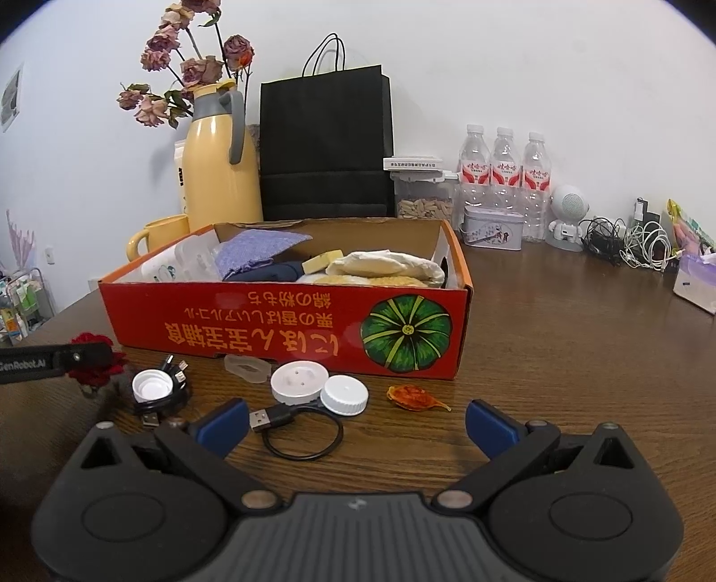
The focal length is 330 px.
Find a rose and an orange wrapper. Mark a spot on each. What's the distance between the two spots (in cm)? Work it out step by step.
Rose: at (95, 378), depth ≈ 18.6 cm
Orange wrapper: at (414, 396), depth ≈ 20.2 cm
Gap in the image plane ≈ 22.8 cm
Depth gap = 20.2 − 18.6 = 1.6 cm
Distance = √(gap in the image plane² + depth gap²) = √(22.8² + 1.6²) = 22.9 cm
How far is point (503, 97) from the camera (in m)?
0.509
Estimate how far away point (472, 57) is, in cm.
48.1
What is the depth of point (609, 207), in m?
0.547
